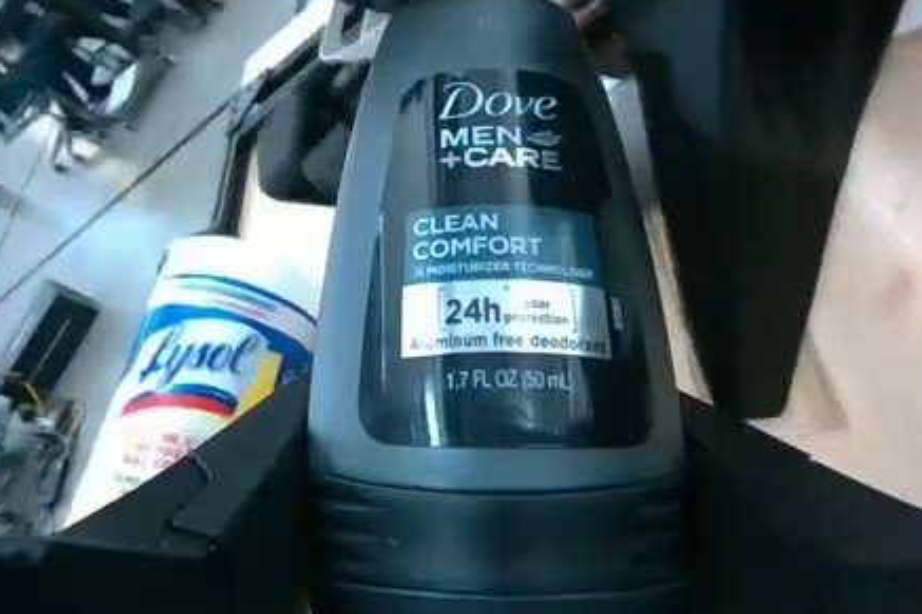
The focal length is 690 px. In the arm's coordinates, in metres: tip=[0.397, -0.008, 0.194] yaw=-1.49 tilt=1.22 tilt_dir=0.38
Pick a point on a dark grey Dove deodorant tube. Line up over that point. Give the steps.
Dark grey Dove deodorant tube: at (488, 254)
Where the gripper would land: (478, 399)
Offset right in the image: about 0.022 m
Offset up in the image: about -0.005 m (as if seen from straight overhead; perspective puts the point's pixel above the landing spot)
Image right, in the arm's axes = (cos(yaw), sin(yaw)) = (cos(-1.49), sin(-1.49)) = (0.081, -0.997)
Image up, in the arm's axes = (-sin(yaw), cos(yaw)) = (0.997, 0.081)
Move = offset right * image right + offset up * image up = 0.022 * (0.081, -0.997) + (-0.005) * (0.997, 0.081) = (-0.003, -0.022) m
Target = tip + move = (0.397, -0.008) + (-0.003, -0.022) = (0.394, -0.030) m
Length of the move = sqrt((-0.003)^2 + (-0.022)^2) = 0.022 m
Lined up before moving (within 0.02 m)? 0.022 >= 0.02, so no
